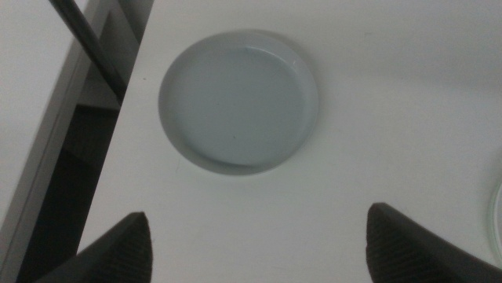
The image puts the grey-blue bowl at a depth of 42.0 centimeters.
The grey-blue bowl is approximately 18.3 centimeters in width.
